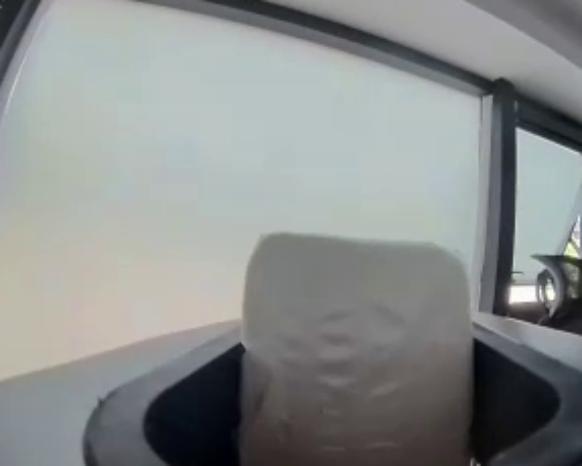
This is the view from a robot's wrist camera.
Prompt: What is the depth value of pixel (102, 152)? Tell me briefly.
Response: About 75.9 cm.

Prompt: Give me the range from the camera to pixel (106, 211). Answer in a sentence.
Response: I'd estimate 77.0 cm.

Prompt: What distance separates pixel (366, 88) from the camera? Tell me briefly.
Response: Looks like 85.2 cm.

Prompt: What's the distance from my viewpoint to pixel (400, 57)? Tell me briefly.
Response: Estimated at 80.7 cm.

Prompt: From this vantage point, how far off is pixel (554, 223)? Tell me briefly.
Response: Around 107.6 cm.

